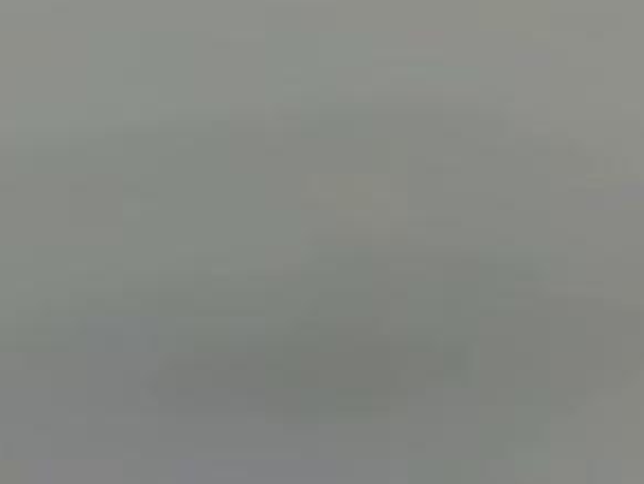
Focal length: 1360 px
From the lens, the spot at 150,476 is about 18.4 in away.
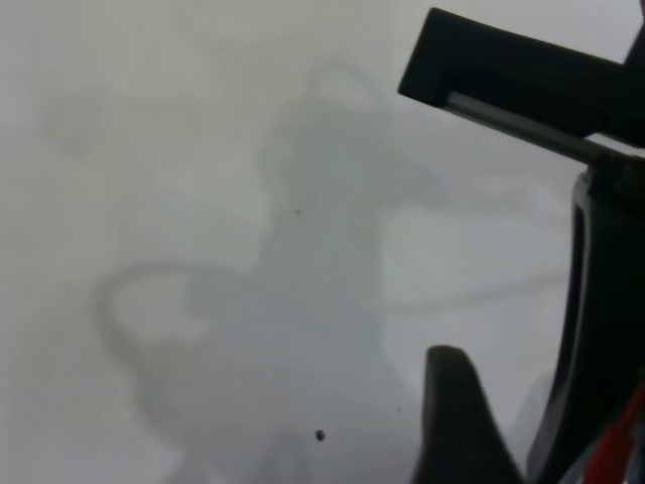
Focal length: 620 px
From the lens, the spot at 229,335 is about 10.8 in away.
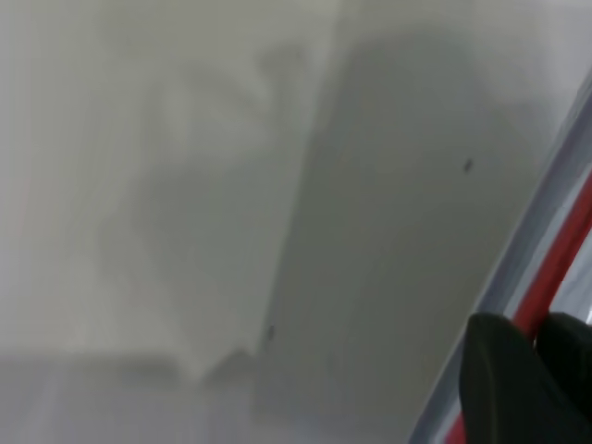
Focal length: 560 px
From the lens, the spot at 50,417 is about 8.0 in away.
